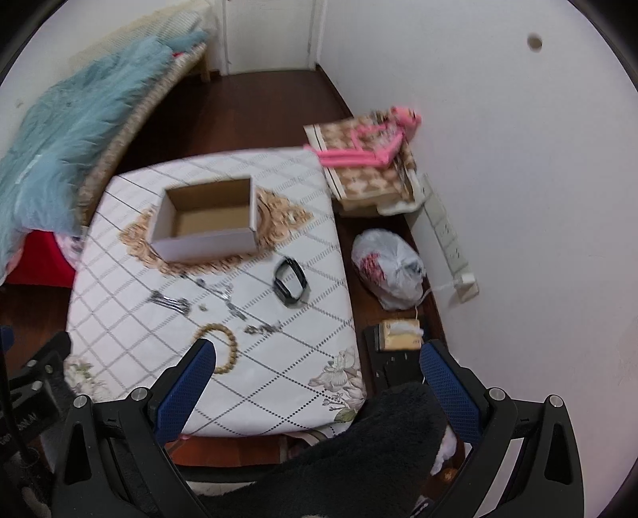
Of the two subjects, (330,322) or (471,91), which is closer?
(330,322)

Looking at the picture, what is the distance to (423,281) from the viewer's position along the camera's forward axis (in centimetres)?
83.1

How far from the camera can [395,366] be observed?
28.47 inches

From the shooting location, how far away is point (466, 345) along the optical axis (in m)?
0.63

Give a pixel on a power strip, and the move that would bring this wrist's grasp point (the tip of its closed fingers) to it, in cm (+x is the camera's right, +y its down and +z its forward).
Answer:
(449, 239), offset (40.6, -13.3, 55.1)

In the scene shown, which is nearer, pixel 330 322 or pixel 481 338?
pixel 330 322

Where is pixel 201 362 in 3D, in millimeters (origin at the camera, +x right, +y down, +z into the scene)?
(-49, 39, 91)

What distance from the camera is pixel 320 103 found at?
4.822ft

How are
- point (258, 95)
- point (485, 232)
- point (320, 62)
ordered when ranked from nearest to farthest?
point (485, 232) < point (258, 95) < point (320, 62)

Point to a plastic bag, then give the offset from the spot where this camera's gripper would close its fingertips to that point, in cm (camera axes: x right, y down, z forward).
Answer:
(389, 267), offset (21.4, -4.6, 58.7)

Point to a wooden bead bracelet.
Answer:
[225, 348]

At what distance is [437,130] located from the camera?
61.8 centimetres

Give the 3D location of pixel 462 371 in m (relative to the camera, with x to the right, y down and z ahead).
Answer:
(0.056, 0.039, 0.077)

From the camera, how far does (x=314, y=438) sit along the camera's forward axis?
31.6 centimetres

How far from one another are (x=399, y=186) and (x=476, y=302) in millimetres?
485

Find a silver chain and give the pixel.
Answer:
(170, 303)

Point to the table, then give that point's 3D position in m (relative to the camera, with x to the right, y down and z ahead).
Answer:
(303, 247), at (-0.023, -0.039, 0.418)

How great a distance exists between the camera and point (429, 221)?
30.45 inches

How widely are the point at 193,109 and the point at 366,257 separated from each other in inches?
65.68

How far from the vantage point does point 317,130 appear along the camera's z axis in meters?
0.92

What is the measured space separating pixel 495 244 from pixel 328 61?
198.1 centimetres

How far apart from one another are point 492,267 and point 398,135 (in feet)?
1.77

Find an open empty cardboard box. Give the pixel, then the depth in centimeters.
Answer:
[207, 223], 41.7 centimeters
